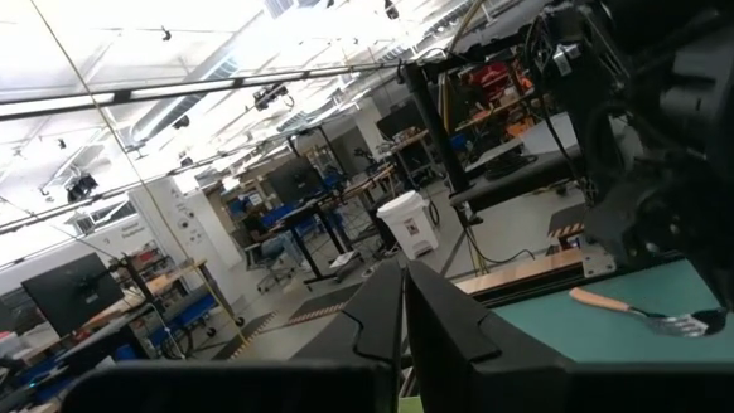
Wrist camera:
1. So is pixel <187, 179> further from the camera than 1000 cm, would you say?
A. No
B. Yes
A
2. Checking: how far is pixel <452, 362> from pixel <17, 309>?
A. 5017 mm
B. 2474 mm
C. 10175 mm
A
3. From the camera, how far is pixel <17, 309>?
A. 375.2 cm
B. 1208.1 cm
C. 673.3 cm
A
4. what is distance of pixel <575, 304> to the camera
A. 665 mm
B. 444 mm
A
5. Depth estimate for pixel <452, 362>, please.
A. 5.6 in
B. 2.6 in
B
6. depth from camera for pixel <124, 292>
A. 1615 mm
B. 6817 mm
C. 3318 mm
C
